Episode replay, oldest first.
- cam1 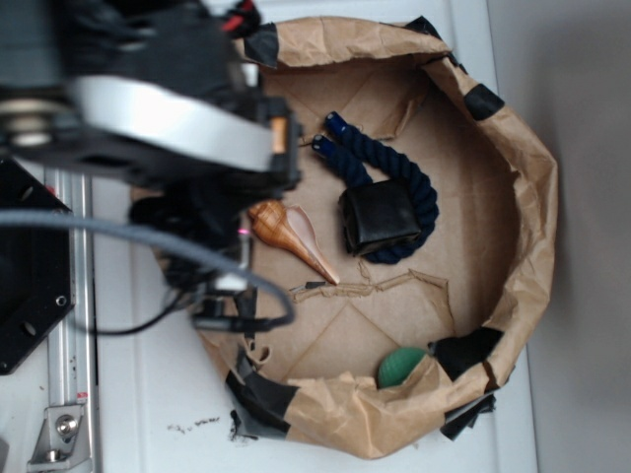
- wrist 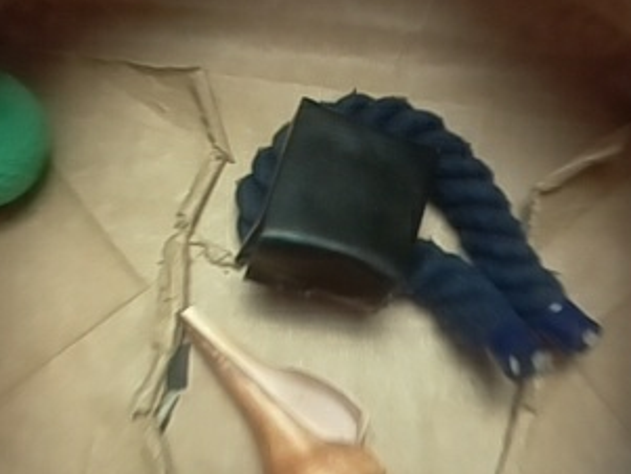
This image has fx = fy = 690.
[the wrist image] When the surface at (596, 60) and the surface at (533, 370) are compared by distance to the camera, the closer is the surface at (533, 370).
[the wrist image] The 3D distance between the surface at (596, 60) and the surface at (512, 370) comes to 121mm.
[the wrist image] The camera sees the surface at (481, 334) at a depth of 206mm.
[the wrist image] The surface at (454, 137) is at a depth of 232mm.
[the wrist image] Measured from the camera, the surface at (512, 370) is 198mm away.
